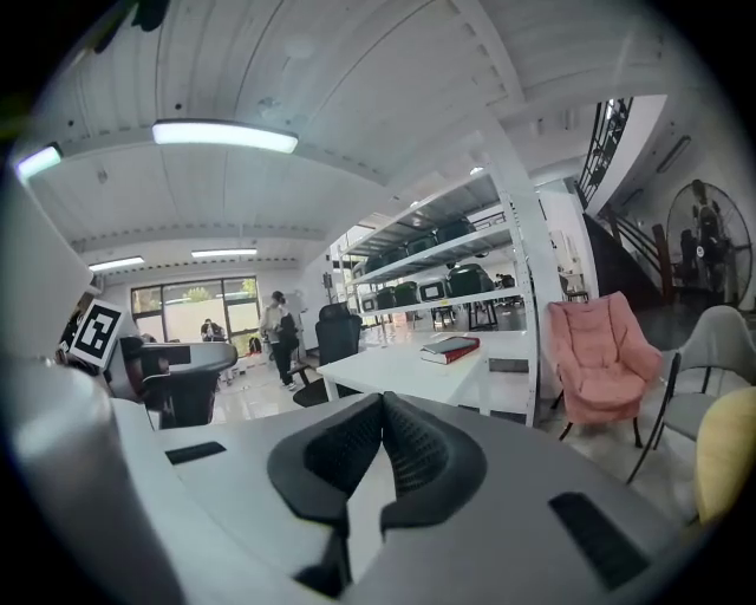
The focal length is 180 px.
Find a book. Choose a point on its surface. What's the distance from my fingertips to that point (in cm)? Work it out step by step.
Where the fingertips would meet: pixel (370, 390), depth ≈ 10.7 cm
Book: pixel (444, 351), depth ≈ 78.2 cm
Forward = object depth - fingertip depth = 78.2 - 10.7 = 67.5 cm
Right of the fingertips ≈ 29.3 cm
Down from the fingertips ≈ 15.6 cm
Distance = sqrt(forward^2 + right^2 + down^2) = sqrt(67.5^2 + 29.3^2 + 15.6^2) = 75.2 cm
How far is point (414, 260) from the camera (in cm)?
157.5
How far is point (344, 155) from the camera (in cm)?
185.6
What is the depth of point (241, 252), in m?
2.93
